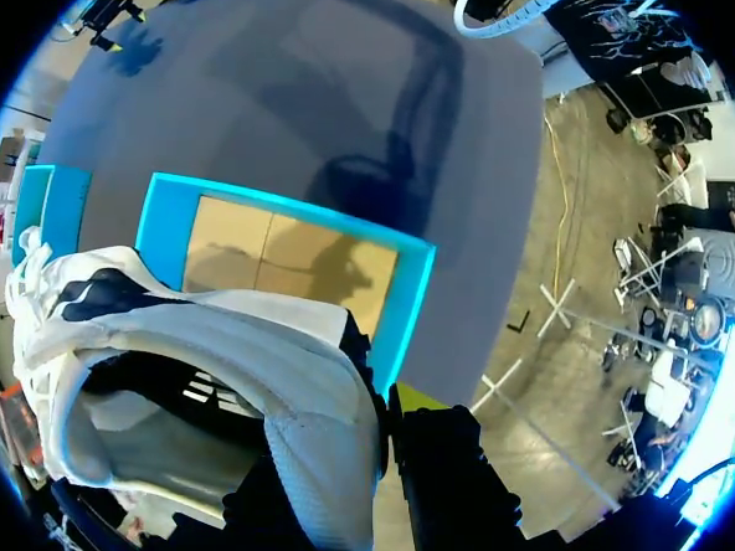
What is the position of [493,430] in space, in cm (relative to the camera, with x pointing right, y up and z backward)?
(87.6, -107.4, -144.6)

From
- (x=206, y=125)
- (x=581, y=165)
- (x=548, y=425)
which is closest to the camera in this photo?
(x=206, y=125)

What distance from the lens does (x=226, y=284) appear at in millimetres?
392

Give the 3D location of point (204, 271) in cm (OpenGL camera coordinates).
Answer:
(-27.7, 0.9, -38.5)

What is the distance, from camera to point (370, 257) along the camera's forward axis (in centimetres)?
41.4

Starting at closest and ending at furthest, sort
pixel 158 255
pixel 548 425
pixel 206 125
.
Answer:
pixel 158 255 < pixel 206 125 < pixel 548 425

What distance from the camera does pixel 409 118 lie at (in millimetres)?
400

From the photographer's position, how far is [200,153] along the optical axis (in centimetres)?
36.8

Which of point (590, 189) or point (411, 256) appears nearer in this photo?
point (411, 256)

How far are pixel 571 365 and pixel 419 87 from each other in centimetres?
206.8

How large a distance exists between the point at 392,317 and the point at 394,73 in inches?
17.31

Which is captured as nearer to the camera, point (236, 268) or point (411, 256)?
point (411, 256)

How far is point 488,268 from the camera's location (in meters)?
0.443

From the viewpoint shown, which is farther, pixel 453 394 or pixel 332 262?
pixel 453 394

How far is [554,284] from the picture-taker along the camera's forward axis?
52.68 inches

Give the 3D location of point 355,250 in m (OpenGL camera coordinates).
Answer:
(-0.018, 0.040, -0.410)

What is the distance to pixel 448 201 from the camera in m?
0.423

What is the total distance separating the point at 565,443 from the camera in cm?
159.6

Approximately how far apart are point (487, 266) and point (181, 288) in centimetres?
55.3

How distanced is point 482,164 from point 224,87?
0.520 metres

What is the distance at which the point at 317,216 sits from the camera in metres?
0.292

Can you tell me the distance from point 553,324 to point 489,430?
838 millimetres

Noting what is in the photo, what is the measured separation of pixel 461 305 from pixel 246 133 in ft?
1.604
